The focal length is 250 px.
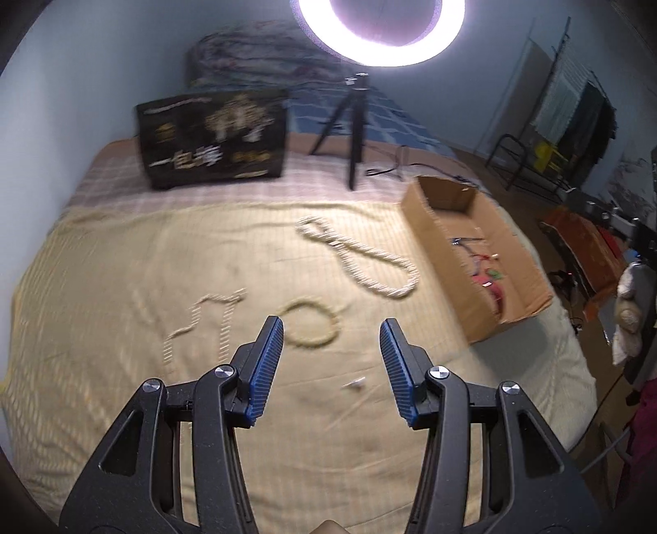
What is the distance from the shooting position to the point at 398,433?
193mm

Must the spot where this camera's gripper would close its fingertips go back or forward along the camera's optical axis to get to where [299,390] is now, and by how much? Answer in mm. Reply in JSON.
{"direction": "forward", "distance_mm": 77}

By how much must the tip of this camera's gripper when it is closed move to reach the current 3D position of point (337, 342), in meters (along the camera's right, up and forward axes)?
(0.009, -0.048, 0.115)

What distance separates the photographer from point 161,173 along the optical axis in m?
0.314

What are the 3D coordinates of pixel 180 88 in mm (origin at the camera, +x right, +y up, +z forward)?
(-618, 710, 730)

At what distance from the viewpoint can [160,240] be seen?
27.0 cm

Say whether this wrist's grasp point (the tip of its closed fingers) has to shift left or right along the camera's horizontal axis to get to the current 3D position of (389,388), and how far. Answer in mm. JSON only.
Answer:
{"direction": "right", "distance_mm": 60}

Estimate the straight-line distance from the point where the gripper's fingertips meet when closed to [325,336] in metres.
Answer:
0.122

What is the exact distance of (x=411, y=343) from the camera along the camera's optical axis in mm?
259

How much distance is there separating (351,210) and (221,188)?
206mm

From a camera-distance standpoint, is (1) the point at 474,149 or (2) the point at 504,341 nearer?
(2) the point at 504,341

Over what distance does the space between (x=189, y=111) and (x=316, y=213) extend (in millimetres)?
245

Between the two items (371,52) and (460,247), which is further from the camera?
(460,247)

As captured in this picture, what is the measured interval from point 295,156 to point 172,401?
1.556 ft

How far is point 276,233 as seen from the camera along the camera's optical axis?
0.320 meters

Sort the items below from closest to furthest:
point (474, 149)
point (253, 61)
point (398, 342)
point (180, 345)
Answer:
point (398, 342) → point (180, 345) → point (253, 61) → point (474, 149)

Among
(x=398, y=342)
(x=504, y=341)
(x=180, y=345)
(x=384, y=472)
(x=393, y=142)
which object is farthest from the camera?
(x=393, y=142)

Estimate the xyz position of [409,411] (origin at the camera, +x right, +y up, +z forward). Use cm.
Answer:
(2.5, -4.8, 6.7)

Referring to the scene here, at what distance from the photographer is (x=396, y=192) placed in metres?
0.451

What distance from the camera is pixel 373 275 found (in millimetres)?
310

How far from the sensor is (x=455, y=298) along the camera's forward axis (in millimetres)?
290

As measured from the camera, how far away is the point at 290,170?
42.8cm

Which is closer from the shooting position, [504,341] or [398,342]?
[398,342]

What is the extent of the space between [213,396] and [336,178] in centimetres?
42.8

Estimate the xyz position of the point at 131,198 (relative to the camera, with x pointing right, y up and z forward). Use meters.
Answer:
(-0.319, 0.099, 0.307)

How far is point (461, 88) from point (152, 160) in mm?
2068

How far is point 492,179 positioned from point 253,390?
210.5 cm
